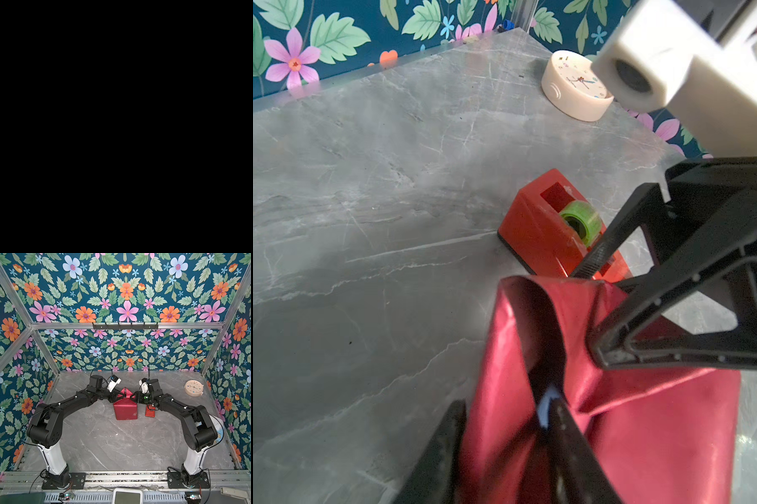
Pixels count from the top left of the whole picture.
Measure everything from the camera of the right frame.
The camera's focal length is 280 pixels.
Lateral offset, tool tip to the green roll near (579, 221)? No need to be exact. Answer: Right 6 centimetres
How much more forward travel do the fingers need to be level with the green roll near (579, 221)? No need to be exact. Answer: 17 centimetres
